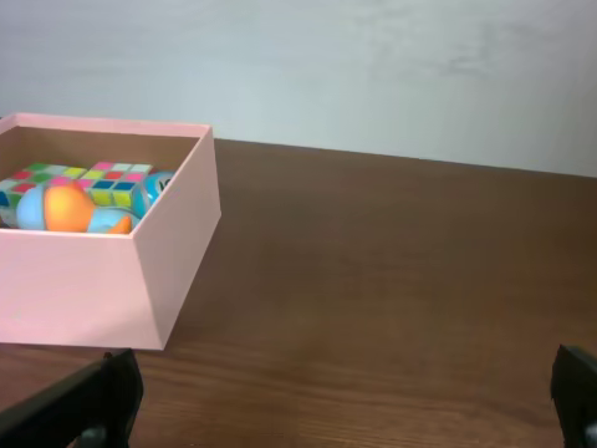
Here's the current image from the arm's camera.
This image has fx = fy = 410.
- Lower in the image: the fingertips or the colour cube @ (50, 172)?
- The fingertips
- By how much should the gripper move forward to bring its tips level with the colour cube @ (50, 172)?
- Approx. 11.6 in
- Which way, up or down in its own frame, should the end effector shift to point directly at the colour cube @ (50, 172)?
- Down
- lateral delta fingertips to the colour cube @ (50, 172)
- Left 10.9 in
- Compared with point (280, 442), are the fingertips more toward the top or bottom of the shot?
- Top
